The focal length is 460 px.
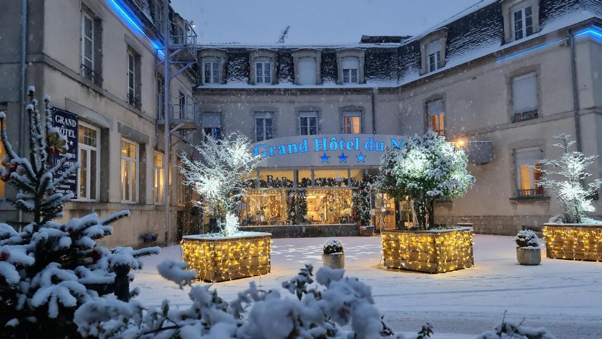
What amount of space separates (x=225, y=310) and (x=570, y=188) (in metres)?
12.3

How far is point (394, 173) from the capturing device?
35.2ft

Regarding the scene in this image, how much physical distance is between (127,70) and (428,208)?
33.3 feet

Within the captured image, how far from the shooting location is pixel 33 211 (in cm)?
296

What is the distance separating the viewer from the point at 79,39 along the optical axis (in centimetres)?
1146

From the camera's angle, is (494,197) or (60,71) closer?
(60,71)

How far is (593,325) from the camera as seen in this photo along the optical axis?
5.44 m

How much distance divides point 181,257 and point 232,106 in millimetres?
12847

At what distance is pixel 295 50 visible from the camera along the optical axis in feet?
79.2

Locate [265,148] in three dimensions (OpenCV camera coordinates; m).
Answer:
(-1.57, -0.92, 20.59)

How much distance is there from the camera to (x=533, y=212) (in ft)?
59.1

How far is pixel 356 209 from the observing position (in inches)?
843

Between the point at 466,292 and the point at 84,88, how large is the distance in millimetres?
9982

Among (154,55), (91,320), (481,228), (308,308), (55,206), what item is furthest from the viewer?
(481,228)

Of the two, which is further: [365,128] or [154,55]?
[365,128]

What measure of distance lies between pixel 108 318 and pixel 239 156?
947 cm

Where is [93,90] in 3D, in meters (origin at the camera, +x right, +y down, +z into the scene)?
(-5.43, -2.08, 12.06)

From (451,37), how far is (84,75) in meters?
16.7

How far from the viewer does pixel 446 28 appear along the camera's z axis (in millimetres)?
21922

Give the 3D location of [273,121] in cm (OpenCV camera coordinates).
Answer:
(-144, -254, 2420)

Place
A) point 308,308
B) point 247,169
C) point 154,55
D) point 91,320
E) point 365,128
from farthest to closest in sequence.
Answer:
point 365,128 → point 154,55 → point 247,169 → point 91,320 → point 308,308

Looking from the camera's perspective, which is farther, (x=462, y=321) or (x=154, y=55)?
(x=154, y=55)

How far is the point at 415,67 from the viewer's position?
77.7ft
